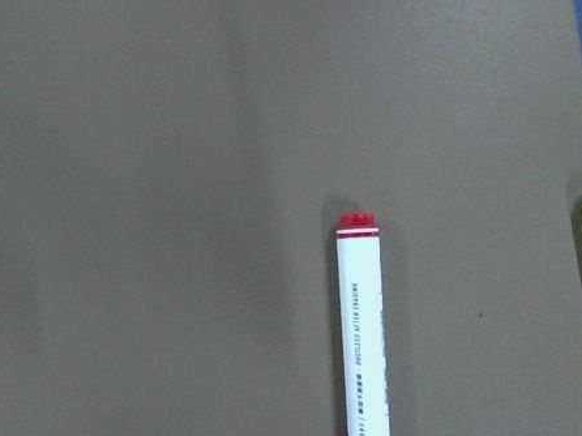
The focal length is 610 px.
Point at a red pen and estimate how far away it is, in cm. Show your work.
Location: (359, 243)
Edge pixels: (344, 379), (386, 377)
Span in pixels = √((386 - 344)² + (379 - 377)²) = 42 px
True span ≈ 1.5 cm
Distance = focal length × true span / span in pixels = 610 × 1.5 / 42 = 21.8 cm
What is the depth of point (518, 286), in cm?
23.4
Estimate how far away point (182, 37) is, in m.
0.237
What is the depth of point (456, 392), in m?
0.233
